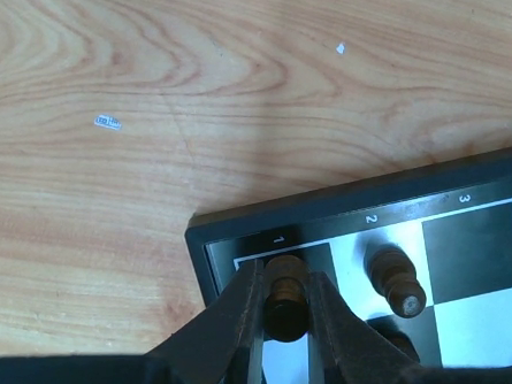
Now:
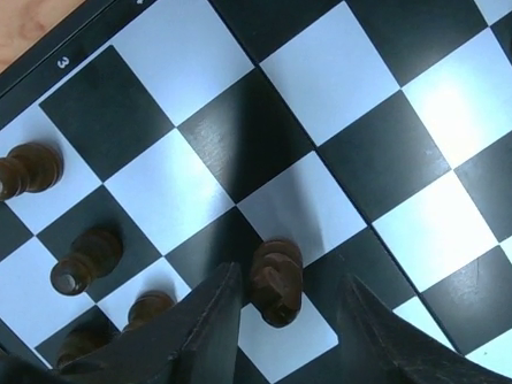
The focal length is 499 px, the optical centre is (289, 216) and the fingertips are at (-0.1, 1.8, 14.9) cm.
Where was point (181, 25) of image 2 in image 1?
out of view
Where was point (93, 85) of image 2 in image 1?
[477, 227]
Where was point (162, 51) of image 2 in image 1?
out of view
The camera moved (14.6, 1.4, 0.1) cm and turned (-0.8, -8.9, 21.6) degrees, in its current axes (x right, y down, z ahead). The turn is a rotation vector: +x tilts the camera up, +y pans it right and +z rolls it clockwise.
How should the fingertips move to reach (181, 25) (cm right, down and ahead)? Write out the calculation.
In image 1: out of view, so can't triangulate
Depth by eye: about 15.0 cm
Right of the camera = (x - centre x) * depth / focal length = (181 - 289) * 15.0 / 499 = -3.2 cm
Down from the camera = (y - centre y) * depth / focal length = (25 - 216) * 15.0 / 499 = -5.7 cm
From the fingertips = (right, down, depth) - fingertips = (-3.2, -5.7, 15.0) - (-0.1, 1.8, 14.9) = (-3.1, -7.5, 0.1) cm
If I closed now, would that point be between the fingertips? no
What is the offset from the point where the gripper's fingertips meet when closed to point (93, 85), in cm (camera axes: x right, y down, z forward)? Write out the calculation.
In image 1: (477, 227)
Lens distortion: small
With the camera's turn undone = (477, 227) rotated by (0.8, 8.9, -21.6) degrees = (559, 130)
Parallax in x = 559 - 93 = 466 px
Pixels from centre = 559 - 289 = 270 px
Depth = (focal length * move right - pixels from centre * move ahead) / parallax = (499 * 14.6 - 270 * 0.1) / 466 = (7285.4 - 27) / 466 = 7258.4 / 466 = 15.6 cm
Right of the camera = (x - centre x) * depth / focal length = (93 - 289) * 15.6 / 499 = -6.1 cm
Down from the camera = (y - centre y) * depth / focal length = (85 - 216) * 15.6 / 499 = -4.1 cm
From the fingertips = (right, down, depth) - fingertips = (-6.1, -4.1, 15.6) - (-0.1, 1.8, 14.9) = (-6.0, -5.9, 0.7) cm
If I closed now, would that point be between the fingertips? no
